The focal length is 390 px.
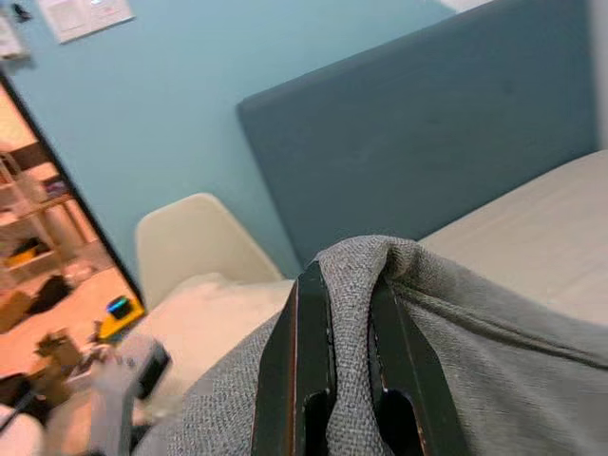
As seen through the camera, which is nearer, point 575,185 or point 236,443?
point 236,443

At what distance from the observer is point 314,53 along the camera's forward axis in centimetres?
89.2

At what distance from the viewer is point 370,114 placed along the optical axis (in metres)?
0.876

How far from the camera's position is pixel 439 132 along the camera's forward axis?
2.974ft

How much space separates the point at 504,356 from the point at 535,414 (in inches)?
0.63

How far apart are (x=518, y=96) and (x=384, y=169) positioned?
357 mm

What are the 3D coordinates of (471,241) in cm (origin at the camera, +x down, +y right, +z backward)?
(4.3, 38.3, -88.9)

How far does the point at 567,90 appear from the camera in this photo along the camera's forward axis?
925 mm

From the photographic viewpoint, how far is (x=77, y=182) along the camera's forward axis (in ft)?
2.951

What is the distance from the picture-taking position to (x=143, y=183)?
91.9 cm

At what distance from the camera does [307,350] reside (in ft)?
0.244

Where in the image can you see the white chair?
(195,247)

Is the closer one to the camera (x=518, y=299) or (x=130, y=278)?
(x=518, y=299)

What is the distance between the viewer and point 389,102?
0.874m

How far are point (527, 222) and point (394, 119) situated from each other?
0.381 metres

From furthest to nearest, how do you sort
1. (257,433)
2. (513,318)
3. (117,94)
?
(117,94)
(513,318)
(257,433)

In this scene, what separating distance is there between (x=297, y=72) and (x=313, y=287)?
2.913 feet

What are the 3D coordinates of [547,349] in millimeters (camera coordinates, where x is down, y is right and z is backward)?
(40, 77, -124)
